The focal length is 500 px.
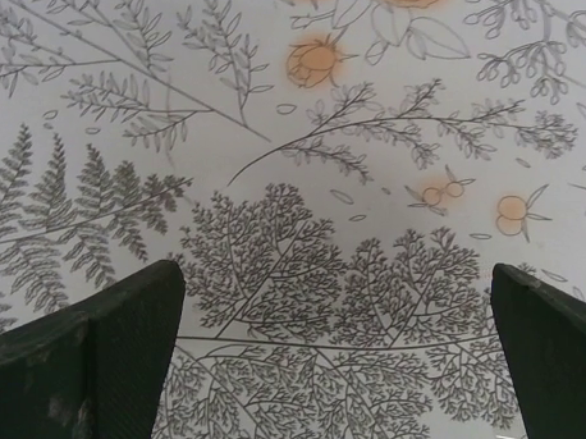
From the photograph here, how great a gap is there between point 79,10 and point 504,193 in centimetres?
17.5

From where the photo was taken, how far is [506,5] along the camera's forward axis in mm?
188

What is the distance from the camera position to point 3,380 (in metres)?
0.071

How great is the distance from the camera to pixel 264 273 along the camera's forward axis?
183 millimetres

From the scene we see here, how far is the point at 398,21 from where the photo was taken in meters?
0.189

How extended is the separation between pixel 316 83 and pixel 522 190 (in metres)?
0.087

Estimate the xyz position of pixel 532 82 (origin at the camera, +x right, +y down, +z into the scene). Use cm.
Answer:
(9.2, -5.3, 18.5)

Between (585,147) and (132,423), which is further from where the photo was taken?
(585,147)

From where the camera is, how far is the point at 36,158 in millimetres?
190

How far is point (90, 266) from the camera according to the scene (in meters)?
0.186

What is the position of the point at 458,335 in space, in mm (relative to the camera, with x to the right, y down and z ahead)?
(60, 42, 178)

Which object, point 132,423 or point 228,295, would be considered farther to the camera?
point 228,295

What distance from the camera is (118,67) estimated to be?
7.55 inches

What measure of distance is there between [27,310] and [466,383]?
0.522 ft

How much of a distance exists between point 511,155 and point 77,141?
0.162 meters

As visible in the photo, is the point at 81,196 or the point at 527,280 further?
the point at 81,196

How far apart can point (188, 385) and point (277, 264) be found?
5.3 cm

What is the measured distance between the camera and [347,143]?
0.609 feet

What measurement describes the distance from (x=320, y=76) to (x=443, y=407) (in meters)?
0.129

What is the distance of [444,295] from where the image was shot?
0.179 metres

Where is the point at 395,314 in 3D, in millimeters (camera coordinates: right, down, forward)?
(37, 34, 179)
